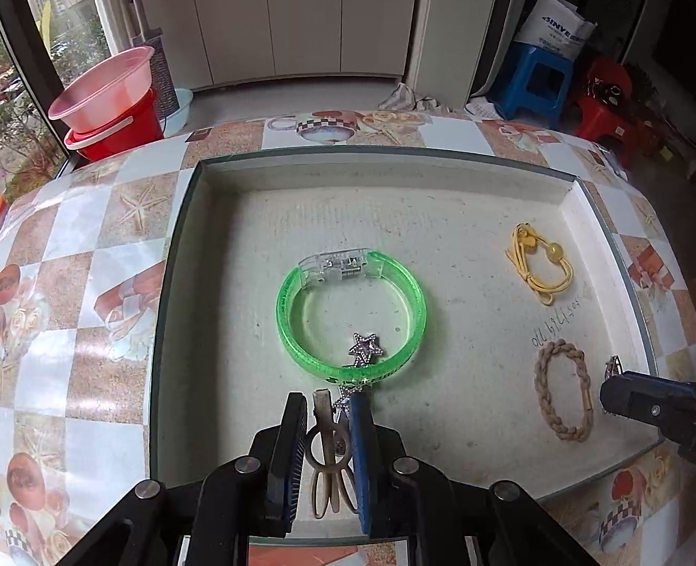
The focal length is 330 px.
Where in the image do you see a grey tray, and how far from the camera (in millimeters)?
(177, 253), 159 millimeters

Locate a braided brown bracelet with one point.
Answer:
[564, 399]

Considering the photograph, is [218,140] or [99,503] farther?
[218,140]

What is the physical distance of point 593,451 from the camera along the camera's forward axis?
0.473ft

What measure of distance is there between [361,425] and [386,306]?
0.303ft

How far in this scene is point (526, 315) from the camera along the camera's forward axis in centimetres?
18.4

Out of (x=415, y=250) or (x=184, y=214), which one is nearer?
(x=184, y=214)

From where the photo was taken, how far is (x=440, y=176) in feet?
0.726

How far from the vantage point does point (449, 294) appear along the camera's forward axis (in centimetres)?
18.7

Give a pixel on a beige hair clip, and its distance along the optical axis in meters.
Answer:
(328, 460), 0.111 meters

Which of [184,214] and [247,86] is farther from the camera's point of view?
[247,86]

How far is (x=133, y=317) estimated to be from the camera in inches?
6.86

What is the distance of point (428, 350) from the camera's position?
17.0 centimetres

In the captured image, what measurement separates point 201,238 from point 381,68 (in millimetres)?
1471

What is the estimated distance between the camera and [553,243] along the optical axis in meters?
0.201

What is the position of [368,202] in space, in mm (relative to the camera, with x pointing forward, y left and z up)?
(219, -14, 55)

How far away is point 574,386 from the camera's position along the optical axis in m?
0.163

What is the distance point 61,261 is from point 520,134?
444 mm

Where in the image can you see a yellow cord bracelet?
[540,264]

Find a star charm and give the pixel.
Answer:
(364, 350)

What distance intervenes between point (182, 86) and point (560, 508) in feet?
5.753

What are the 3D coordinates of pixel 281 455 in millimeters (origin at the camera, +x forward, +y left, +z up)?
(79, 18, -47)

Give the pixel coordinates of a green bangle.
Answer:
(352, 322)
